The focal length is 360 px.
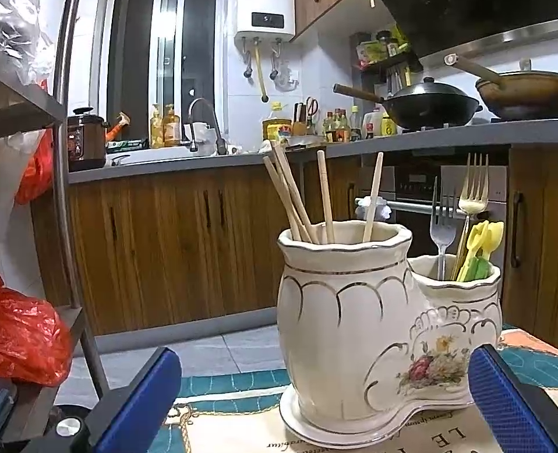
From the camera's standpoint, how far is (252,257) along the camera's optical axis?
158.3cm

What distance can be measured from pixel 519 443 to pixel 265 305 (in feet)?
5.289

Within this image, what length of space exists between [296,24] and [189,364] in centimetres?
190.5

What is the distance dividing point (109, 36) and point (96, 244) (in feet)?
4.544

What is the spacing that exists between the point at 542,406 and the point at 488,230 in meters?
0.214

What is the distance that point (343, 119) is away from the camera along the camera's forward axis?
6.180ft

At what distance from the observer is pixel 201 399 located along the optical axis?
0.279m

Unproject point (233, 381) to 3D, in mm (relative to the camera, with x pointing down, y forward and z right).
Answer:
(140, 303, -44)

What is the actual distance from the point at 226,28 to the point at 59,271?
1693 mm

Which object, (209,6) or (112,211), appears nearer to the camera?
(112,211)

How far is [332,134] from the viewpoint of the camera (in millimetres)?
1841

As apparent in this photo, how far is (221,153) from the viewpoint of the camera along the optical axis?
6.248ft

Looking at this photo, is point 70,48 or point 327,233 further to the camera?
point 70,48

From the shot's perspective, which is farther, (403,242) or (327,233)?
(327,233)

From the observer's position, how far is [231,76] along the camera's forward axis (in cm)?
201.6

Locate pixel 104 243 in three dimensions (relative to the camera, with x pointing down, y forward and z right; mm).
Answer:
(59, 1360, -724)

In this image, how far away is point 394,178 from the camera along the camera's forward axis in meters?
0.983

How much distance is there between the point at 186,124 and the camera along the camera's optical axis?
2.030 metres

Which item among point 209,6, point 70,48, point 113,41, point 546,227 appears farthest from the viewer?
point 209,6

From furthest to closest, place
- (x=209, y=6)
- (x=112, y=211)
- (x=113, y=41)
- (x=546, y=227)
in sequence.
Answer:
(x=209, y=6)
(x=113, y=41)
(x=112, y=211)
(x=546, y=227)

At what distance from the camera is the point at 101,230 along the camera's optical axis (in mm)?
1349

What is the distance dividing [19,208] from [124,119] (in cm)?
96.1

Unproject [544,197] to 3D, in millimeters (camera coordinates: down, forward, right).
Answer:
(-64, 529, 486)
